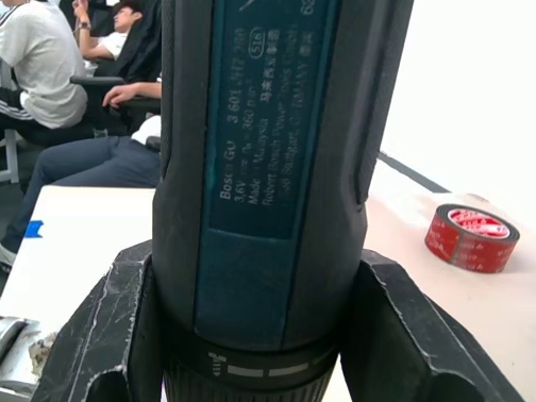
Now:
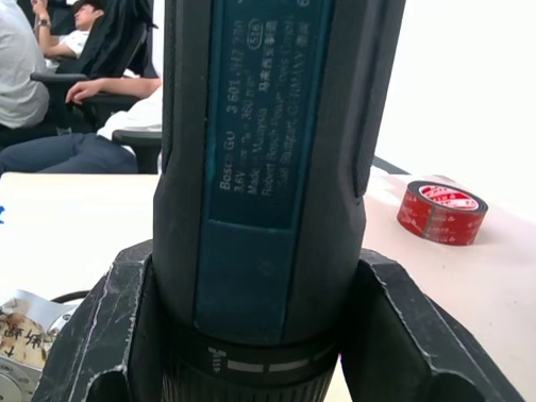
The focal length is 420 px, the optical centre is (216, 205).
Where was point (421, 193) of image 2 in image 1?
[450, 217]
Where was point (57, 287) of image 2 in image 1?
hidden
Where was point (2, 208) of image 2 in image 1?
[41, 223]
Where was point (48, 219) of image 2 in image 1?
[83, 235]
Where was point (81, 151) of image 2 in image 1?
[116, 154]
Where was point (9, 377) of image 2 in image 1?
hidden
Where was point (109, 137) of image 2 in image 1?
[142, 142]
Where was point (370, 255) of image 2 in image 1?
on the gripper
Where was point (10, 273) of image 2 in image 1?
[47, 289]
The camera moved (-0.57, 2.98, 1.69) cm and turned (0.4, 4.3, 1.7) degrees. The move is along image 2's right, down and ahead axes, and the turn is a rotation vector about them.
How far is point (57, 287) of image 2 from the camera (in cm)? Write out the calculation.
Same point in image 1: hidden, so can't triangulate
Estimated depth ≈ 38.1 cm
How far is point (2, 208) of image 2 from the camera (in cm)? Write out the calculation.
Same point in image 1: (41, 223)
Lens distortion: small
Corrected for the turn = (41, 223) rotated by (-0.4, -4.3, -1.7) degrees = (3, 232)
Shift in y = 232 - 208 = 24 px
Pixels from centre = 232 - 205 = 27 px
Depth = (focal length × move down - pixels from centre × move ahead) / shift = (420 × 2.98 - 27 × 1.69) / 24 = (1251.6 - 45.63) / 24 = 1205.97 / 24 = 50.2 cm
